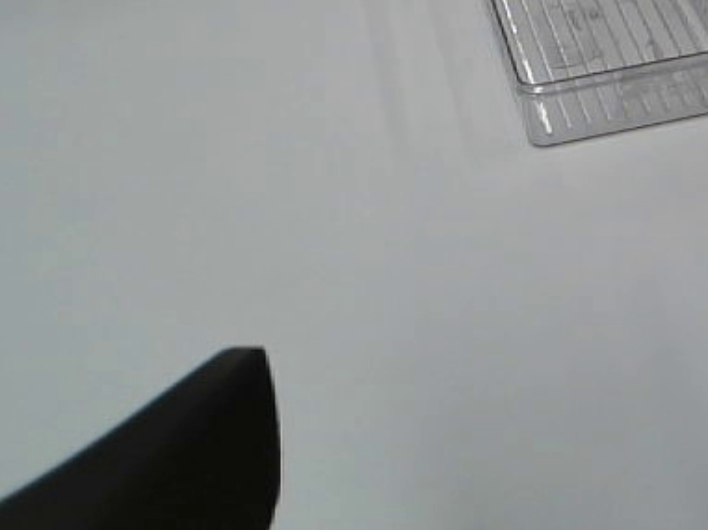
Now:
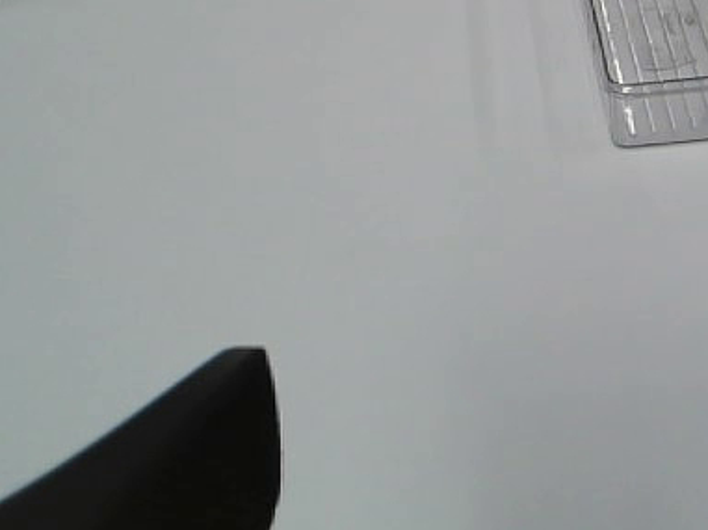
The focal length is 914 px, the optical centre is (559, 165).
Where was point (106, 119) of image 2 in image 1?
[0, 173]
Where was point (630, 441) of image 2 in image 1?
[578, 437]
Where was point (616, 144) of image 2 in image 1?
[533, 144]
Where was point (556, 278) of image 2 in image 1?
[488, 284]
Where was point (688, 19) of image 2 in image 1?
[592, 14]
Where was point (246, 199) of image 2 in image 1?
[159, 240]
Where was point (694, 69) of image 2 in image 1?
[603, 63]
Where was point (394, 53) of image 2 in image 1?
[299, 74]
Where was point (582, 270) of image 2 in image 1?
[513, 273]
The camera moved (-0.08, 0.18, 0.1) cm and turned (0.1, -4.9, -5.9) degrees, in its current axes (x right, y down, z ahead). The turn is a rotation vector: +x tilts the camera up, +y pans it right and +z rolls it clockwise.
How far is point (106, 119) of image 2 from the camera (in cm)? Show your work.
Match in image 1: (0, 173)
Lens distortion: small
Without the rotation = (0, 173) rotated by (-0.1, 4.9, 5.9) degrees = (104, 123)
Shift in y = 123 - 119 = 4 px, too small to triangulate
Estimated depth ~ 48.5 cm
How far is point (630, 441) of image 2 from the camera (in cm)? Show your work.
Match in image 1: (578, 437)
Lens distortion: small
Without the rotation = (578, 437) rotated by (-0.1, 4.9, 5.9) degrees = (628, 444)
Shift in y = 444 - 441 = 3 px, too small to triangulate
Estimated depth ~ 37.1 cm
